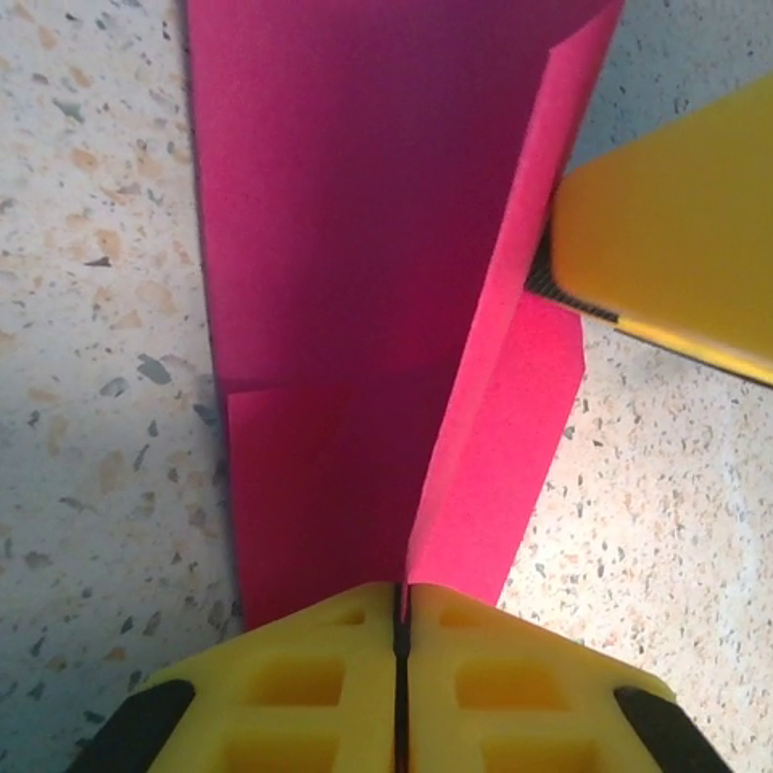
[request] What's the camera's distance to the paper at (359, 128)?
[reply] 10.9 centimeters
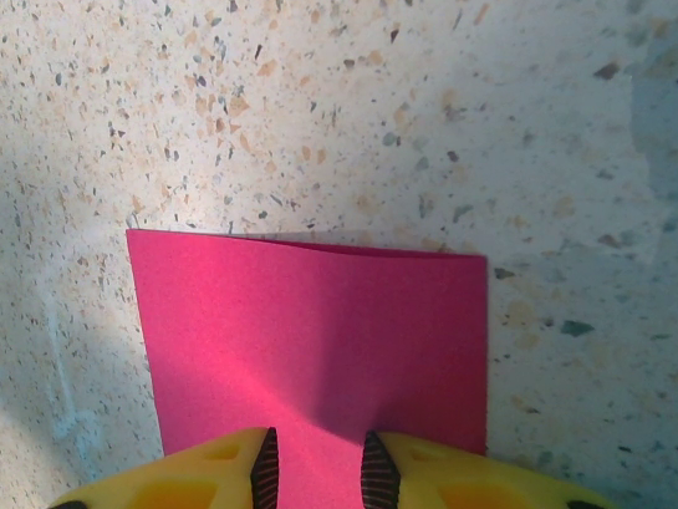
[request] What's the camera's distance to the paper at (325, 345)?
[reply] 9.4 centimeters
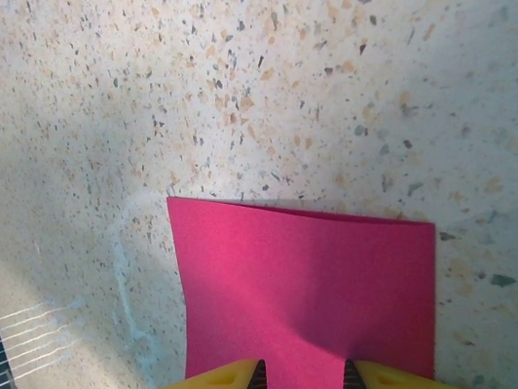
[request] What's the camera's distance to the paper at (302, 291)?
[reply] 9.6 centimeters
